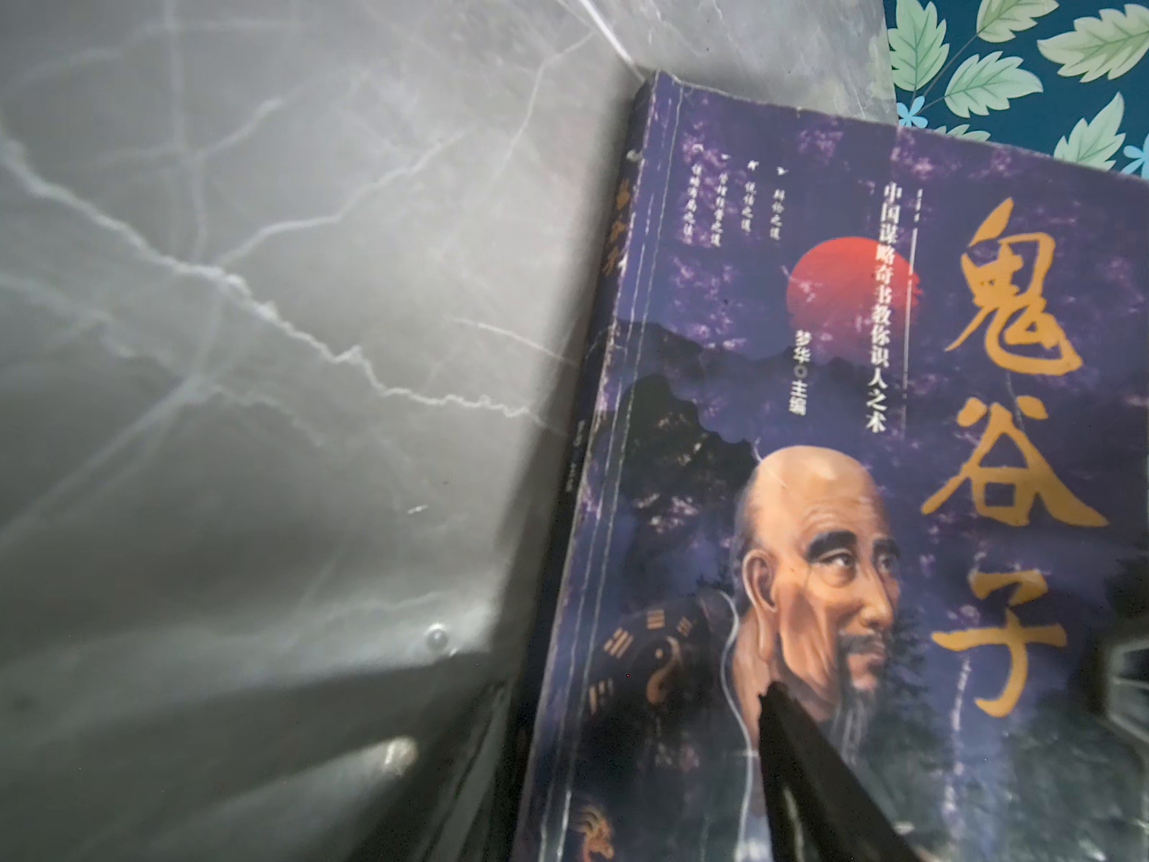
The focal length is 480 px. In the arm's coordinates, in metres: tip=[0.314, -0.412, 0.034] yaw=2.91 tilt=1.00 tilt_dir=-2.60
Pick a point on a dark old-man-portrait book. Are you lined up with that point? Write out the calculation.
Dark old-man-portrait book: pixel (910, 447)
Where the gripper would land, going straight down: (632, 714)
Gap right in the image ≈ 0.054 m
Gap up in the image ≈ 0.051 m
Image right, in the arm's axes = (cos(yaw), sin(yaw)) = (cos(2.91), sin(2.91)) = (-0.973, 0.230)
Image up, in the arm's axes = (-sin(yaw), cos(yaw)) = (-0.230, -0.973)
Move = gap right * image right + gap up * image up = 0.054 * (-0.973, 0.230) + 0.051 * (-0.230, -0.973) = (-0.064, -0.037) m
Goal = tip + move = (0.314, -0.412) + (-0.064, -0.037) = (0.250, -0.449) m
Distance to move = sqrt((-0.064)^2 + (-0.037)^2) = 0.074 m
Lined up (within 0.02 m)? 0.074 >= 0.02, so no
